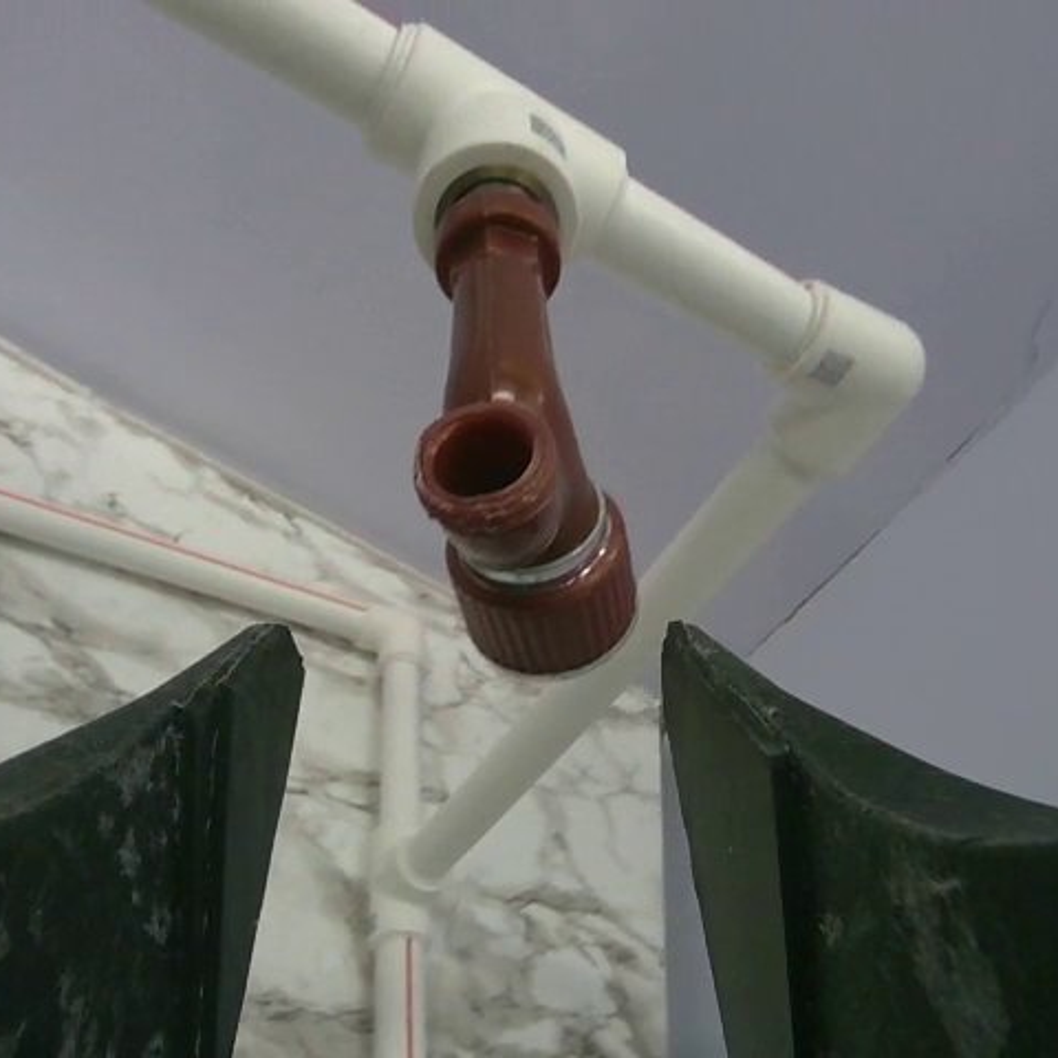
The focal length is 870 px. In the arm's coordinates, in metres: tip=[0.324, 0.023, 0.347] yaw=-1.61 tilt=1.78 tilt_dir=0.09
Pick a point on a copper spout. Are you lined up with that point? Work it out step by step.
Copper spout: pixel (538, 545)
Spot straight below the gripper: (475, 648)
Error right in the picture ≈ -0.003 m
Error up in the picture ≈ -0.004 m
Picture right, in the arm's axes = (cos(yaw), sin(yaw)) = (cos(-1.61), sin(-1.61)) = (-0.039, -0.999)
Picture up, in the arm's axes = (-sin(yaw), cos(yaw)) = (0.999, -0.039)
Move = error right × picture right + error up × picture up = -0.003 × (-0.039, -0.999) + (-0.004) × (0.999, -0.039) = (-0.004, 0.003) m
Goal = tip + move = (0.324, 0.023) + (-0.004, 0.003) = (0.320, 0.026) m
Length of the move = √((-0.004)² + 0.003²) = 0.005 m
Lined up (within 0.02 m)? 0.005 < 0.02, so yes
